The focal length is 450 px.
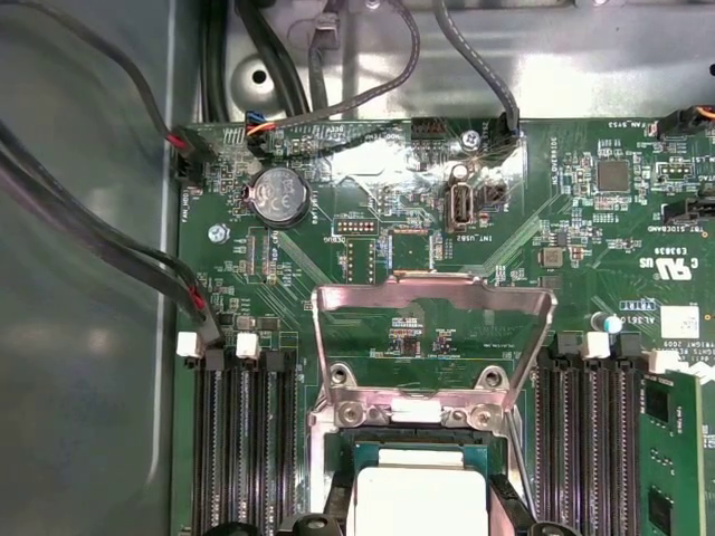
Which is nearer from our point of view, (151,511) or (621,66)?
(151,511)

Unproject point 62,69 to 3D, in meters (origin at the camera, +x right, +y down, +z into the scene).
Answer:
(-0.075, -0.052, 0.112)

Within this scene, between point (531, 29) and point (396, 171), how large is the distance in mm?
86

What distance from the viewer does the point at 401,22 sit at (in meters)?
0.18

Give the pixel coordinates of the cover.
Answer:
[436,290]

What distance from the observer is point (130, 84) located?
0.465 feet

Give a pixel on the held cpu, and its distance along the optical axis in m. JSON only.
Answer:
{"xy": [419, 496], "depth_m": 0.138}

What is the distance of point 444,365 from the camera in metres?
0.16

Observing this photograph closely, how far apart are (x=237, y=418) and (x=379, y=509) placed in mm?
59

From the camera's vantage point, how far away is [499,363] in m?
0.16

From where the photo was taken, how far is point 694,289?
15.8 centimetres

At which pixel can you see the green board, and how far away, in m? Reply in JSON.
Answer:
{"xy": [581, 223], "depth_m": 0.161}

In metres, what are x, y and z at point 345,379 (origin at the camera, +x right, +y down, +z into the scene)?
(-0.004, 0.039, 0.162)

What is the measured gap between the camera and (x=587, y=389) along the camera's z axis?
154 millimetres

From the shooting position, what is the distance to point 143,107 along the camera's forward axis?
0.15 metres

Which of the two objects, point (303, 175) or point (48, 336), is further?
point (303, 175)

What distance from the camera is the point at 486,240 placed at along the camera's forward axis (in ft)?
0.54

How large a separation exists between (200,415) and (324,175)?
0.10 metres

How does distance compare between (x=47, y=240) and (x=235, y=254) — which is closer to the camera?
(x=47, y=240)

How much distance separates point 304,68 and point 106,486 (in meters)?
0.17
